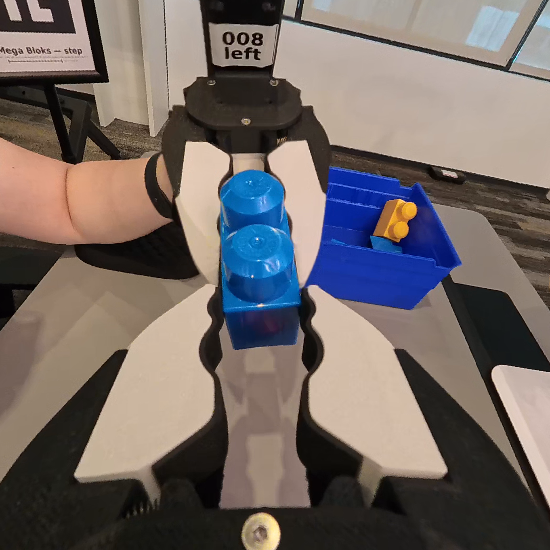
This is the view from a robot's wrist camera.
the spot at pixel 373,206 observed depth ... 591 millimeters
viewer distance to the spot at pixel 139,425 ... 68 millimeters
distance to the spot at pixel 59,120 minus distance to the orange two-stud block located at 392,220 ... 277 millimeters
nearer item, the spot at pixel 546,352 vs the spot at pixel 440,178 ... the spot at pixel 546,352
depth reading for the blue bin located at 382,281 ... 442 millimeters
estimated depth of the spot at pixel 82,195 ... 396 millimeters
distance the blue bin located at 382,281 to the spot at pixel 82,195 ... 392 millimeters
